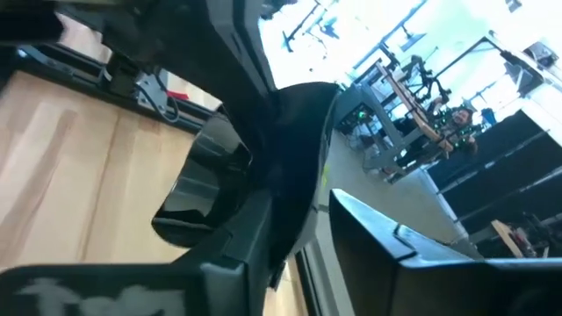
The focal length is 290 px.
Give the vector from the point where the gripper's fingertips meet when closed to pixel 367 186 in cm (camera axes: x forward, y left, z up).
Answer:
(307.6, -97.3, -32.2)

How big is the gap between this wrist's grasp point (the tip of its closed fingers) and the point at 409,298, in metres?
0.057

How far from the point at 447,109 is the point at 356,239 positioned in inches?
160.74

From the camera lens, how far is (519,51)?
11.893 feet

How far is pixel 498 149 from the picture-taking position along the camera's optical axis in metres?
3.952

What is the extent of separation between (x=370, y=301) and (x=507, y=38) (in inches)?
192.27

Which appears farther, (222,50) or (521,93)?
(521,93)

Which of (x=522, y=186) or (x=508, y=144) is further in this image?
(x=508, y=144)

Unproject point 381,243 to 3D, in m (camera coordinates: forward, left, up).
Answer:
(0.065, -0.024, -0.020)

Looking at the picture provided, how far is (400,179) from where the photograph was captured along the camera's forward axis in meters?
4.017

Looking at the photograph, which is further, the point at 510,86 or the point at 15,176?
the point at 510,86

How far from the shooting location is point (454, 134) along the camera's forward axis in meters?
3.489

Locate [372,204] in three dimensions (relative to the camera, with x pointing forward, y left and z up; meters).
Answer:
(2.999, -0.983, -0.515)

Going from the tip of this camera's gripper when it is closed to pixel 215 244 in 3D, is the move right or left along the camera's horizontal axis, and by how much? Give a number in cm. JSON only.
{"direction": "left", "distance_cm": 2.5}

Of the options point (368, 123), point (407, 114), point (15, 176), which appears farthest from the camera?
point (368, 123)

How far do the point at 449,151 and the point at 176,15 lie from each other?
395.9 cm

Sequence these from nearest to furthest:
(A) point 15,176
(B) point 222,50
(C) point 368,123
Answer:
(B) point 222,50, (A) point 15,176, (C) point 368,123

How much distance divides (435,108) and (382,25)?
1.629 m

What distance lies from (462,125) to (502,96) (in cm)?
100.4

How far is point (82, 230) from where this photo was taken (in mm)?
341

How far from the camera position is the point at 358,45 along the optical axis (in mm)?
4505

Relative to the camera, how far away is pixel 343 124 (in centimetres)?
361.6

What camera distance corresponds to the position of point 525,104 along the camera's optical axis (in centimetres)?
379.3

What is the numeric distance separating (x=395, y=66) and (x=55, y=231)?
4151mm

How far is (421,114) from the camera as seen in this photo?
3310mm

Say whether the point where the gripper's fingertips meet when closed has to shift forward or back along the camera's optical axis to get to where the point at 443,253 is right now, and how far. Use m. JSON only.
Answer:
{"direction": "back", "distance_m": 0.048}

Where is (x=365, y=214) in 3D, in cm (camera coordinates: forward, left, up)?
(8.2, -2.5, -1.7)
